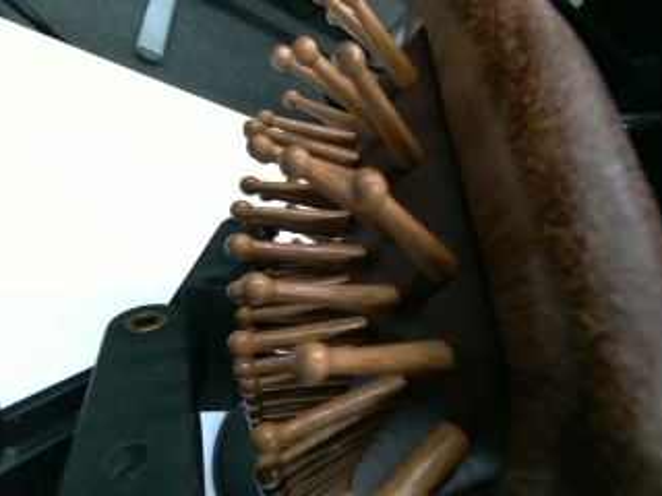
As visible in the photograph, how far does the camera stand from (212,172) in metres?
0.324

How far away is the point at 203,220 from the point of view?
0.902 ft

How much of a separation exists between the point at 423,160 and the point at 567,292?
0.034m

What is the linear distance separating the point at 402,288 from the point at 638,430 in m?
0.037

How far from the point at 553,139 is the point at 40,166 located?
0.256 metres

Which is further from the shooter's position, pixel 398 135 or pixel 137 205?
pixel 137 205

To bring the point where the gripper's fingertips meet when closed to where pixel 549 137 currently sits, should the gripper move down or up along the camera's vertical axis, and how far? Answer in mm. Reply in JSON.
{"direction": "up", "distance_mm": 20}

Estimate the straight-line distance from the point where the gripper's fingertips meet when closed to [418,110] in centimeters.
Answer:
4.9

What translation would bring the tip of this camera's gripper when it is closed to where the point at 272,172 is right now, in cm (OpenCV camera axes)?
(-5.7, -6.7, 24.0)

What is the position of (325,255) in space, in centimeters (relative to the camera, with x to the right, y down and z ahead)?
(-0.1, 0.1, 8.3)

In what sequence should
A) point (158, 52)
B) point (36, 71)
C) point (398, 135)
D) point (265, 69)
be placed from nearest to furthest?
point (398, 135) < point (36, 71) < point (158, 52) < point (265, 69)

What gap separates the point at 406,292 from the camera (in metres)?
0.072

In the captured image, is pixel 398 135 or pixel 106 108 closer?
pixel 398 135

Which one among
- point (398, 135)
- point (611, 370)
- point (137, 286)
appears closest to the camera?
point (611, 370)

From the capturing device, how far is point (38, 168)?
0.763 ft

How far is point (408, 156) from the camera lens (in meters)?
0.074

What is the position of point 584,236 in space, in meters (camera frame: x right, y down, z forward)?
(0.026, -0.001, 0.046)

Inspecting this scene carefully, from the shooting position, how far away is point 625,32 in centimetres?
119.3

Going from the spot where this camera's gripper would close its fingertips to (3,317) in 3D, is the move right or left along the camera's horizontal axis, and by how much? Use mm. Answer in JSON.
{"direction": "left", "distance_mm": 151}

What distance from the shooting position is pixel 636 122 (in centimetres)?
64.7

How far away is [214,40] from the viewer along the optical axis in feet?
4.698

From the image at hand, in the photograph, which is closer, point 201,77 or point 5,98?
point 5,98

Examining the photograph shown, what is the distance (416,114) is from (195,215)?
220mm

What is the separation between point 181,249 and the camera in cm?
25.7

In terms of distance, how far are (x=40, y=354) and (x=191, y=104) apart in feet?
0.720

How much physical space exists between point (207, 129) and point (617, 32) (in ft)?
4.351

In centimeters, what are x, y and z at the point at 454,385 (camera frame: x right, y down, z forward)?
(1.7, 1.9, 6.2)
